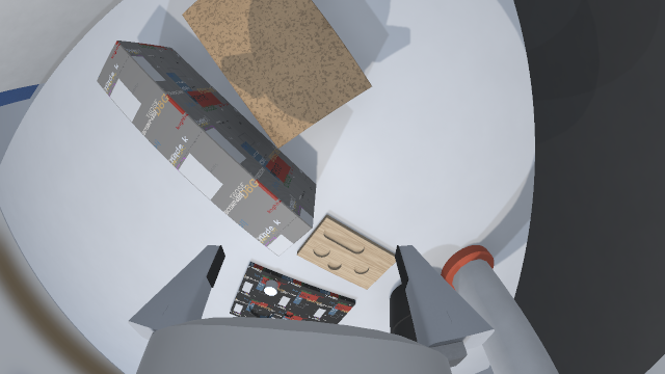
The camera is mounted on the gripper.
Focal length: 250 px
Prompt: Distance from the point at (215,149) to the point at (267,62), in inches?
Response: Roughly 3.1 inches

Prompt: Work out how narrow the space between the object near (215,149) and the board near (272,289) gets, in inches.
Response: Roughly 4.2 inches

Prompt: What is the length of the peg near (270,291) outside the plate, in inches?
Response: Roughly 0.6 inches

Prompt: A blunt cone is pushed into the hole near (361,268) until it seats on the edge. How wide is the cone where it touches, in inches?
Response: Roughly 0.8 inches

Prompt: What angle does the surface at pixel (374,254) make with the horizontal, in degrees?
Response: Roughly 1 deg

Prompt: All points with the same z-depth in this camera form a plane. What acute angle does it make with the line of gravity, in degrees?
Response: Roughly 67 deg

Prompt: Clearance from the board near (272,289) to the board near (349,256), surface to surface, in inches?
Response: Roughly 1.3 inches

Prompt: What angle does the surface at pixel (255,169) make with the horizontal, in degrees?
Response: Roughly 89 deg

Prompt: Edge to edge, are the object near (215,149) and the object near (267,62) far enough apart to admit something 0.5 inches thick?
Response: Yes

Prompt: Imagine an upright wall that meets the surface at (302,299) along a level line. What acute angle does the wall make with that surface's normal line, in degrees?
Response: Roughly 0 deg

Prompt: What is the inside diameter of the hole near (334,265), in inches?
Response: Roughly 0.7 inches

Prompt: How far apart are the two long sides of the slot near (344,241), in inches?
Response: Roughly 0.6 inches

